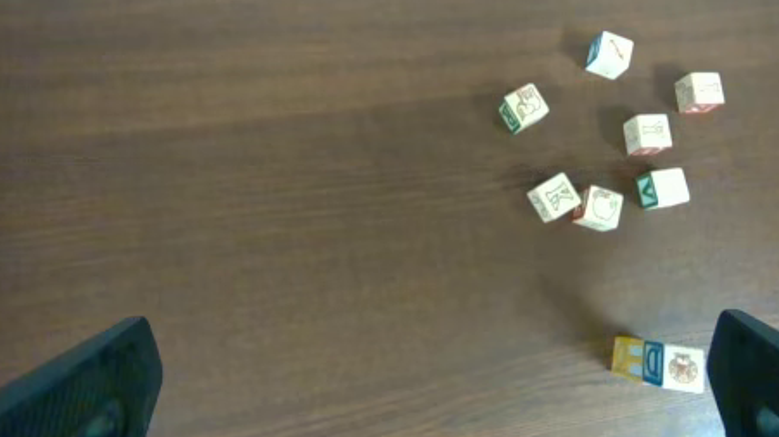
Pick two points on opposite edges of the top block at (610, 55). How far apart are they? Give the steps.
Physical size: about 4.0 cm
Opposite edges: (603, 76), (617, 35)
Size in the image = sqrt((617 - 603)^2 + (76 - 35)^2) = 43 px
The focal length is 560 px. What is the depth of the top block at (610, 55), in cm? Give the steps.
Distance = focal length * physical size / size in the image = 560 * 4.0 / 43 = 52.1 cm
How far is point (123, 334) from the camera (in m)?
0.086
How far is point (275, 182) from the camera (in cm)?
47.8
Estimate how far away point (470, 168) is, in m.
0.505
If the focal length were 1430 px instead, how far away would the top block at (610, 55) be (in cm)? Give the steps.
Distance = focal length * physical size / size in the image = 1430 * 4.0 / 43 = 133.0 cm
